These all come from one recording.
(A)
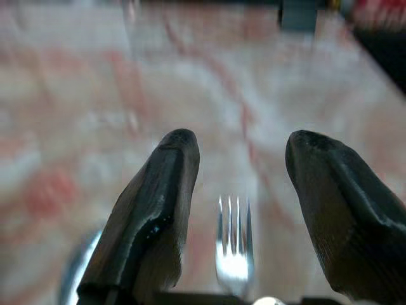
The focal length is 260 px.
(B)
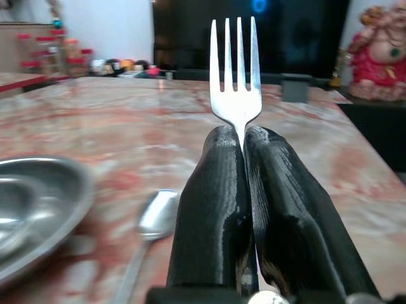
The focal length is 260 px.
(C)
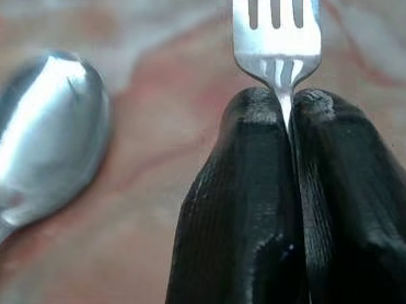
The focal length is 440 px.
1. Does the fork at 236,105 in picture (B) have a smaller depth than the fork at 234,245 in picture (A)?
yes
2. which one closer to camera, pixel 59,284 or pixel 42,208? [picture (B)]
pixel 59,284
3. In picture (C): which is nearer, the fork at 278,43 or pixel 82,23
the fork at 278,43
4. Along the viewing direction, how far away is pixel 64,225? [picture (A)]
approx. 0.180 metres
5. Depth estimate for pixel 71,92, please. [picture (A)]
approx. 0.332 metres
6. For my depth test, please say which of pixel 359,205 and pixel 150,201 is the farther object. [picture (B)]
pixel 359,205
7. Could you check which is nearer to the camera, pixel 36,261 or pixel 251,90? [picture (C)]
pixel 251,90
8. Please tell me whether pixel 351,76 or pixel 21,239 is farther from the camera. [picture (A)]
pixel 351,76
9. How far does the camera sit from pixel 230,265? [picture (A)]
approx. 0.155 metres
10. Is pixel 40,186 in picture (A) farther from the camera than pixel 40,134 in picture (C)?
yes
